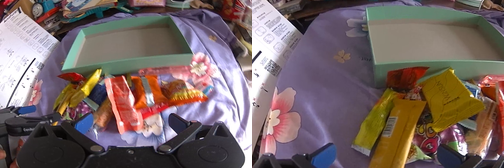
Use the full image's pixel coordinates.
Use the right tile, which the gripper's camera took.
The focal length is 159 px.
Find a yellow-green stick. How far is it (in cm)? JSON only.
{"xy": [373, 125], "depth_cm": 22.2}
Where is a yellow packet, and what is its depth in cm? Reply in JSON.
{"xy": [450, 99], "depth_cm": 19.5}
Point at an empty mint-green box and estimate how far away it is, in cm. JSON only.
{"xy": [447, 65], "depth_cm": 25.4}
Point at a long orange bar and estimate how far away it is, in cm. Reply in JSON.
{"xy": [396, 142], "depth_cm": 19.4}
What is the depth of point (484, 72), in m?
0.28
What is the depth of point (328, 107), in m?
0.26
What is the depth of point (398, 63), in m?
0.24
